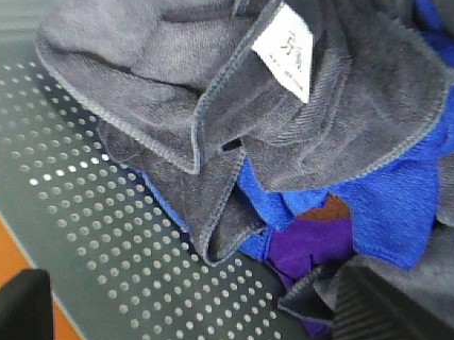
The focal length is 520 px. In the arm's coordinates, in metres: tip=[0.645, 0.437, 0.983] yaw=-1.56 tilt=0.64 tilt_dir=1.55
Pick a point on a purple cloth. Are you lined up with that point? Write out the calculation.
Purple cloth: at (313, 249)
Where the gripper would land if it went straight down: (401, 142)
Offset right in the image ≈ -0.054 m
Offset up in the image ≈ -0.094 m
Image right, in the arm's axes = (cos(yaw), sin(yaw)) = (cos(-1.56), sin(-1.56)) = (0.011, -1.000)
Image up, in the arm's axes = (-sin(yaw), cos(yaw)) = (1.000, 0.011)
Move = offset right × image right + offset up × image up = -0.054 × (0.011, -1.000) + (-0.094) × (1.000, 0.011) = (-0.095, 0.053) m
Target = tip + move = (0.645, 0.437) + (-0.095, 0.053) = (0.550, 0.490) m
Length of the move = √((-0.095)² + 0.053²) = 0.109 m
Lined up (within 0.02 m)? 0.109 ≥ 0.02, so no
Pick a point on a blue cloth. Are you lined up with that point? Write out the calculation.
Blue cloth: at (386, 213)
Where the gripper would land if it went straight down: (401, 142)
Offset right in the image ≈ -0.004 m
Offset up in the image ≈ -0.041 m
Image right, in the arm's axes = (cos(yaw), sin(yaw)) = (cos(-1.56), sin(-1.56)) = (0.011, -1.000)
Image up, in the arm's axes = (-sin(yaw), cos(yaw)) = (1.000, 0.011)
Move = offset right × image right + offset up × image up = -0.004 × (0.011, -1.000) + (-0.041) × (1.000, 0.011) = (-0.041, 0.004) m
Target = tip + move = (0.645, 0.437) + (-0.041, 0.004) = (0.604, 0.441) m
Length of the move = √((-0.041)² + 0.004²) = 0.041 m
Lined up (within 0.02 m)? 0.041 ≥ 0.02, so no
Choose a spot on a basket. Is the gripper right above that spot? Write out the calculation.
Basket: at (120, 255)
Where the gripper would land if it went straight down: (401, 142)
Offset right in the image ≈ -0.138 m
Offset up in the image ≈ -0.087 m
Image right, in the arm's axes = (cos(yaw), sin(yaw)) = (cos(-1.56), sin(-1.56)) = (0.011, -1.000)
Image up, in the arm's axes = (-sin(yaw), cos(yaw)) = (1.000, 0.011)
Move = offset right × image right + offset up × image up = -0.138 × (0.011, -1.000) + (-0.087) × (1.000, 0.011) = (-0.089, 0.137) m
Target = tip + move = (0.645, 0.437) + (-0.089, 0.137) = (0.556, 0.574) m
Length of the move = √((-0.089)² + 0.137²) = 0.163 m
Lined up (within 0.02 m)? 0.163 ≥ 0.02, so no
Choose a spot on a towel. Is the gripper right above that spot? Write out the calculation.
Towel: at (163, 53)
Where the gripper would land if it went straight down: (401, 142)
Offset right in the image ≈ -0.112 m
Offset up in the image ≈ 0.035 m
Image right, in the arm's axes = (cos(yaw), sin(yaw)) = (cos(-1.56), sin(-1.56)) = (0.011, -1.000)
Image up, in the arm's axes = (-sin(yaw), cos(yaw)) = (1.000, 0.011)
Move = offset right × image right + offset up × image up = -0.112 × (0.011, -1.000) + 0.035 × (1.000, 0.011) = (0.034, 0.112) m
Target = tip + move = (0.645, 0.437) + (0.034, 0.112) = (0.679, 0.549) m
Length of the move = √(0.034² + 0.112²) = 0.117 m
Lined up (within 0.02 m)? 0.117 ≥ 0.02, so no
